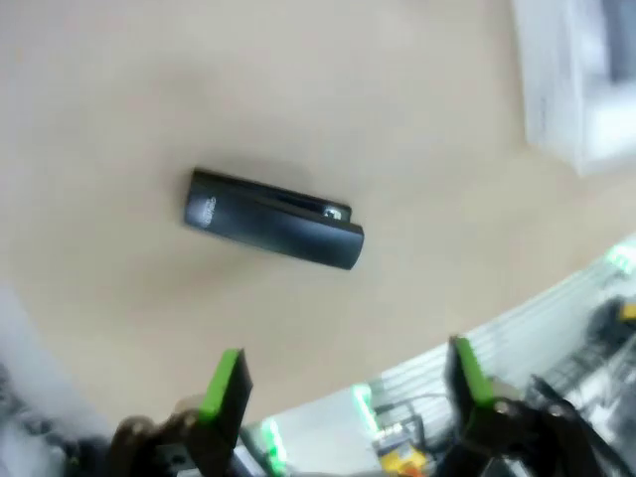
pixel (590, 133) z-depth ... 23.5 centimeters
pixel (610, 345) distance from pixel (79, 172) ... 119.9 centimeters
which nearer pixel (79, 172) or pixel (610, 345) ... pixel (79, 172)
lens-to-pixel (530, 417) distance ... 8.3 centimeters
